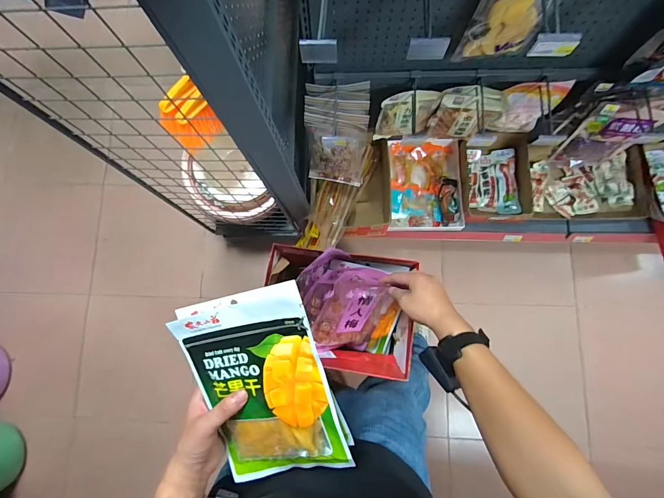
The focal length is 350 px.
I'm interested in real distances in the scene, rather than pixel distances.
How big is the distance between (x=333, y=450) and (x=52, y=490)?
155.6 centimetres

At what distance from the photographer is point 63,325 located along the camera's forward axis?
1436 millimetres

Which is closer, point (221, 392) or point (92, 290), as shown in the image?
point (221, 392)

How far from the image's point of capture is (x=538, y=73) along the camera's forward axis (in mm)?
918

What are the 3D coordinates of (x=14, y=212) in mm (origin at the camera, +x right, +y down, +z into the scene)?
(-1470, -168, 1538)

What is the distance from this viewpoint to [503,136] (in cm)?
130.8

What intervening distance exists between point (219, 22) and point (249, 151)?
0.284m

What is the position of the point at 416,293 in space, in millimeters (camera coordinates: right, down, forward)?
(134, 71, 571)

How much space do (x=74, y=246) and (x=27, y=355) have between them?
1.610 ft

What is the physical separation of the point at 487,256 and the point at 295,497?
1.200m

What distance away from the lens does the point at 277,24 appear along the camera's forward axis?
89.9 centimetres

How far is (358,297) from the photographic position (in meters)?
0.672

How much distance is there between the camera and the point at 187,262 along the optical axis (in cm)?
143.1

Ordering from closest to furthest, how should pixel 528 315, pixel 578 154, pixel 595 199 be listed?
pixel 578 154
pixel 595 199
pixel 528 315

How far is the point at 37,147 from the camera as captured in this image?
1.542m

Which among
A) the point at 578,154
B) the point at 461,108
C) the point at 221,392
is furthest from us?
the point at 578,154

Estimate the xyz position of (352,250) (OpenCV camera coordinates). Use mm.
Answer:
(82, 5, 1478)

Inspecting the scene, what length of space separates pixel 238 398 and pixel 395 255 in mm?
1119

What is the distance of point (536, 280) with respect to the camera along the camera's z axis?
138.8 centimetres

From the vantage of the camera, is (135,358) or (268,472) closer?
(268,472)

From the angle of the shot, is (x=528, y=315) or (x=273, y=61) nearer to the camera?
(x=273, y=61)

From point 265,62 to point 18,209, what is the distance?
153.1 cm

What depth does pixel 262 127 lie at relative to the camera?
55.8cm
